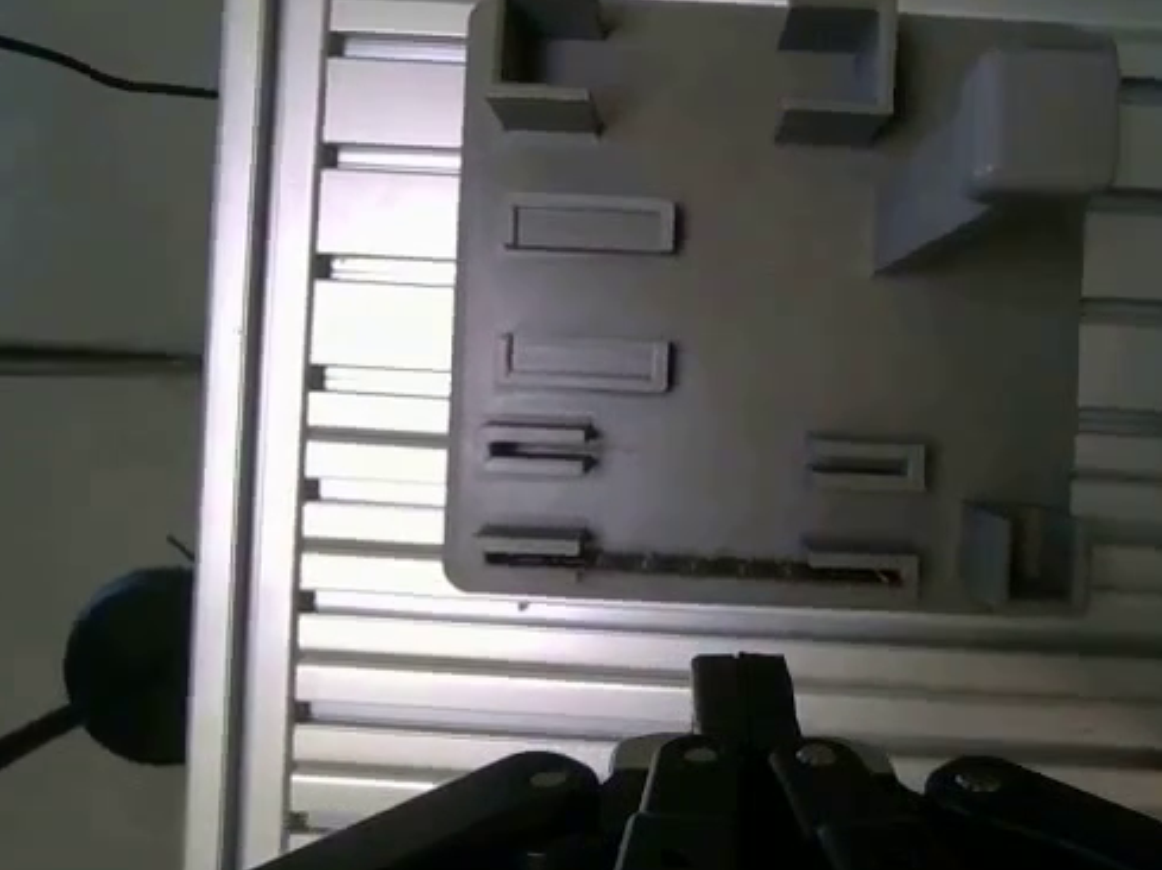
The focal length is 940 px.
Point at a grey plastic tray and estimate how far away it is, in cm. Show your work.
Position in the image: (711, 410)
Edge pixels: (459, 283), (1076, 311)
Apparent size = √((1076 - 459)² + (311 - 283)²) = 618 px
True size ≈ 21.4 cm
Distance from the camera = focal length × true size / apparent size = 940 × 21.4 / 618 = 32.6 cm
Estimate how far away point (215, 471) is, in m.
0.332
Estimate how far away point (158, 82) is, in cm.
115.3
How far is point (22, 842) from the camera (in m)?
1.185
